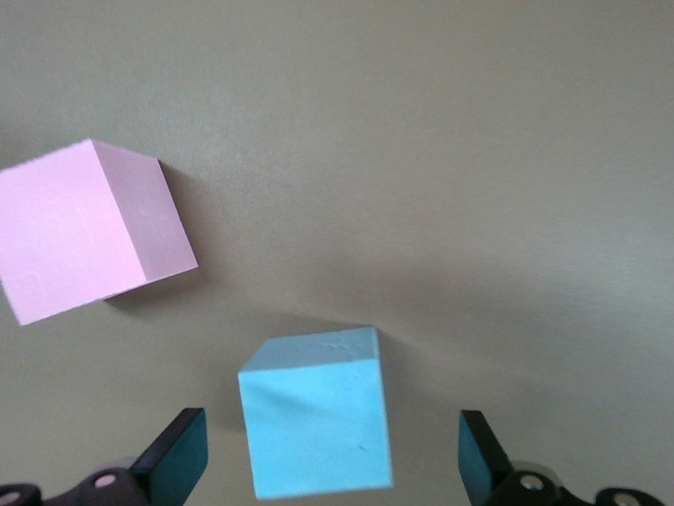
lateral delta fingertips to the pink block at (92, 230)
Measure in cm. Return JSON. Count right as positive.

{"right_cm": -10.1}

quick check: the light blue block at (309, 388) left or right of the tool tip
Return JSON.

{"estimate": "left"}

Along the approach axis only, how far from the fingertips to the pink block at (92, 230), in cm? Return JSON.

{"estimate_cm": 2.0}

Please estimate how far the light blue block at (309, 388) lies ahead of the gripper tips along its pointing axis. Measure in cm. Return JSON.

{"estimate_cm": 2.3}

